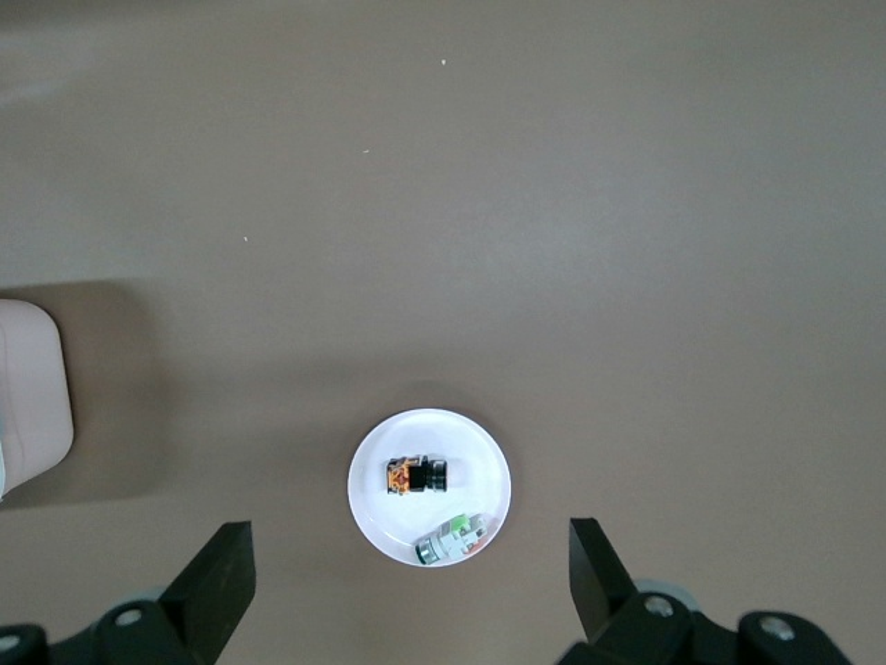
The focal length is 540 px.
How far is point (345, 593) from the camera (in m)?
0.633
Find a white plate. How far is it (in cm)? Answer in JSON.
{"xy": [392, 520], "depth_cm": 61.9}
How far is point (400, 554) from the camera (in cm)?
61.3
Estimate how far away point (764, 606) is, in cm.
62.2
